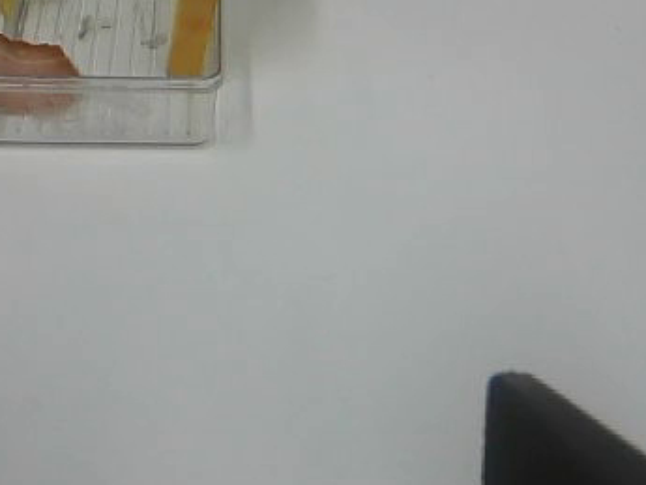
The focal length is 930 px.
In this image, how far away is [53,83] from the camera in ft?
1.39

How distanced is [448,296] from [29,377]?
0.18 metres

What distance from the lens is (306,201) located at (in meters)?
0.45

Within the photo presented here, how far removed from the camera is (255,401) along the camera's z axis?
0.38m

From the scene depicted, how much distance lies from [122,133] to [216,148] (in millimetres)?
48

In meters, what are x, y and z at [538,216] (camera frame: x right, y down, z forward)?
(0.101, -0.013, 0.458)

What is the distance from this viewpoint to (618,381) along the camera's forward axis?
0.41m

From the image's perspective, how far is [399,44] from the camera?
528 mm

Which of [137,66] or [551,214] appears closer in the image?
[551,214]

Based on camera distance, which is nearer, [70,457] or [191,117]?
[70,457]

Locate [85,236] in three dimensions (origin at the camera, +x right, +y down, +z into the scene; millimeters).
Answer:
(-110, -2, 424)

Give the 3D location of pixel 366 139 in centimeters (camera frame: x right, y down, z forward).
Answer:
(2.2, -5.3, 48.0)

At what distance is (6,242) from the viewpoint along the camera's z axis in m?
0.42

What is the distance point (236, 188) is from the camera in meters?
0.45

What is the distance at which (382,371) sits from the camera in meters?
0.40

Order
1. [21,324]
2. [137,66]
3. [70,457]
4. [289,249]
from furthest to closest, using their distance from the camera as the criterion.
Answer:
[137,66], [289,249], [21,324], [70,457]

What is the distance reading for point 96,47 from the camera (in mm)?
504

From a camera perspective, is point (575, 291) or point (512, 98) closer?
point (575, 291)

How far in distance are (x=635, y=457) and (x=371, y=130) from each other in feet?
1.29

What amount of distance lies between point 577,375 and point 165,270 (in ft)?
0.59

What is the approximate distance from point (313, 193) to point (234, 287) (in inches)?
2.68

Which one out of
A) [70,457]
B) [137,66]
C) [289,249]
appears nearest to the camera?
[70,457]

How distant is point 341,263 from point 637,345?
5.05 inches
